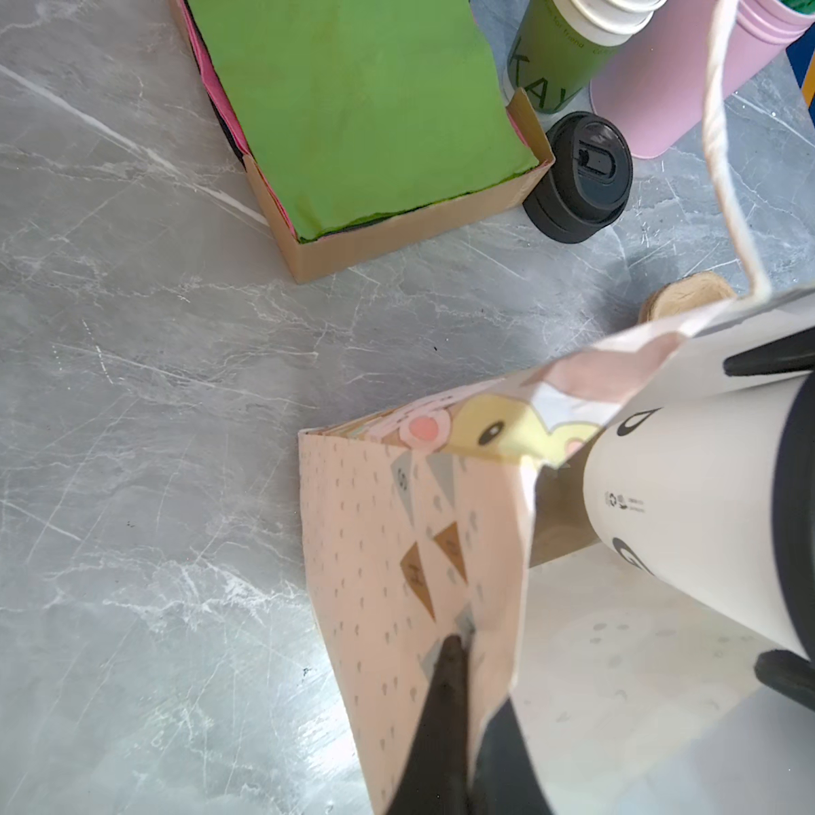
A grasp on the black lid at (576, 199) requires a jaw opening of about 69 mm.
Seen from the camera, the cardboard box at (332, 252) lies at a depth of 304 mm.
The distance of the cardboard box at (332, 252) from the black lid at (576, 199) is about 200 mm.
